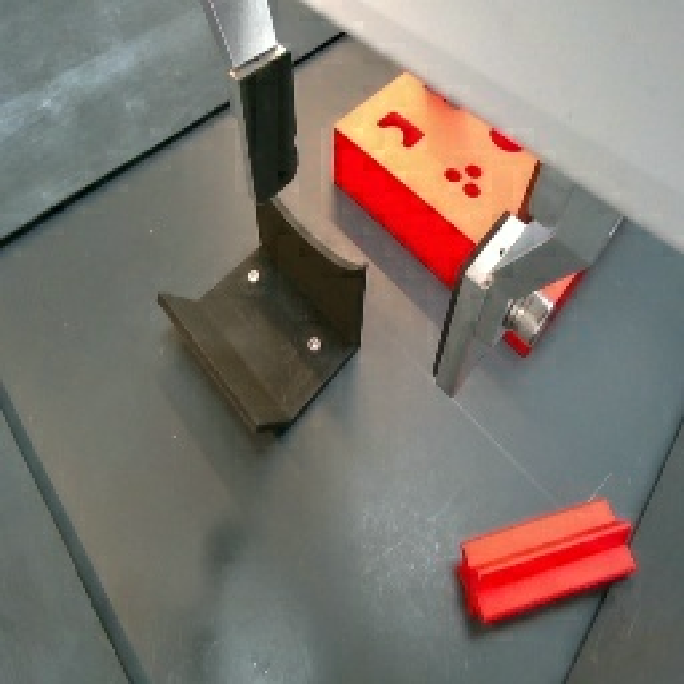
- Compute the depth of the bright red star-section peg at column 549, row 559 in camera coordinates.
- 24.5 centimetres.
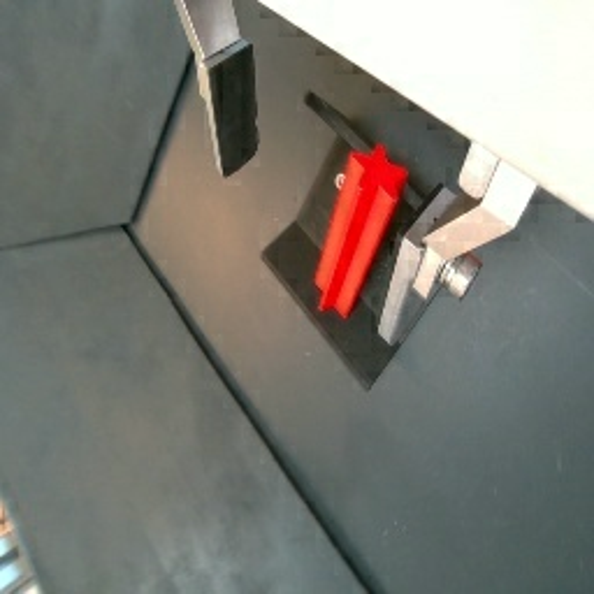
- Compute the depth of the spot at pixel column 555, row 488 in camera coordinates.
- 24.8 centimetres.
